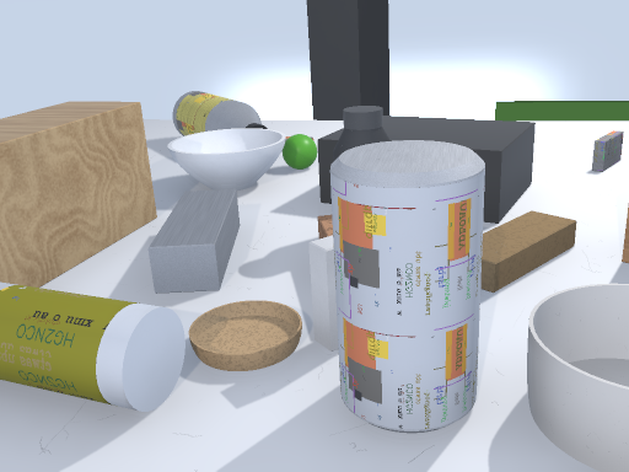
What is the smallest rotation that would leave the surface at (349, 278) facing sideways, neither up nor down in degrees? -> 0 deg.
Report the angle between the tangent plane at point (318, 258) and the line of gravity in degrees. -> 0 deg.
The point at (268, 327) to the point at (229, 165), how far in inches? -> 11 in.
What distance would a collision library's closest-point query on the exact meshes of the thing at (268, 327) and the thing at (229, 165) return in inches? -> 10 in.
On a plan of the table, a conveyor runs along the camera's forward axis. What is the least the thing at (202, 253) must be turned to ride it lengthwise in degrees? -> 1 deg.
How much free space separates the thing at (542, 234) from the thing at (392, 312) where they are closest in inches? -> 4 in.
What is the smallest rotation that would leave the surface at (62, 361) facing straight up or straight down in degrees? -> 76 deg.
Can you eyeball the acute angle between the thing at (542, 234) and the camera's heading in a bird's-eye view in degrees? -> 49 deg.
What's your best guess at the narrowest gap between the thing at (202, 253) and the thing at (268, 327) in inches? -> 2 in.
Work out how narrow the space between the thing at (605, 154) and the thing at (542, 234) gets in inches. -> 8 in.
